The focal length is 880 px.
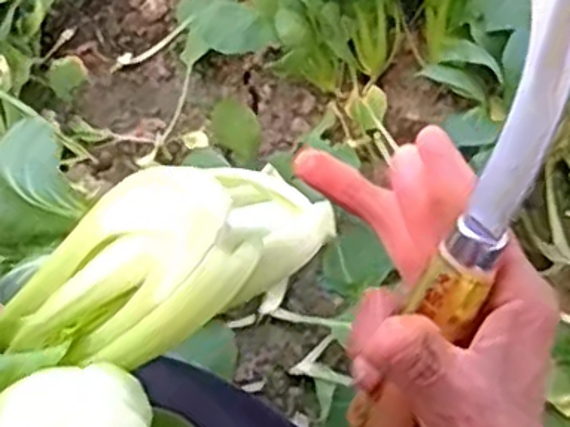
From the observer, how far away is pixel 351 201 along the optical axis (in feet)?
1.053

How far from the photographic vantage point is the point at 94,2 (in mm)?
988

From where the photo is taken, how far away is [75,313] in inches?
9.23

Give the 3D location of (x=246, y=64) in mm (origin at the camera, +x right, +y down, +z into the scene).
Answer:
(-45, -172, 1004)

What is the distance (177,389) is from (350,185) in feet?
0.799

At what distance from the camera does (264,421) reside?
52.9cm

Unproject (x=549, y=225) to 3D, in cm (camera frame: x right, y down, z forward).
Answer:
(27.3, 1.2, 90.9)

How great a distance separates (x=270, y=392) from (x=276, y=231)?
579mm

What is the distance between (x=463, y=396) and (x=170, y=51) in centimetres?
79.0

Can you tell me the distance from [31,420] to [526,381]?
0.158m

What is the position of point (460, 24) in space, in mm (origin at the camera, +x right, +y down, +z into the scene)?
(180, -194, 892)

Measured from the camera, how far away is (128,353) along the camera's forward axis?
0.230 metres

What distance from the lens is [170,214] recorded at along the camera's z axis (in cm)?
22.0

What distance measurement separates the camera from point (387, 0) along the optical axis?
90.9 cm

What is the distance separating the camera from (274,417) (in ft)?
1.737

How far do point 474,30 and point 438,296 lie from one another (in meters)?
0.641

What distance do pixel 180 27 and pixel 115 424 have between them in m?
0.834

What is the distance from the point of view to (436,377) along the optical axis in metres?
0.254
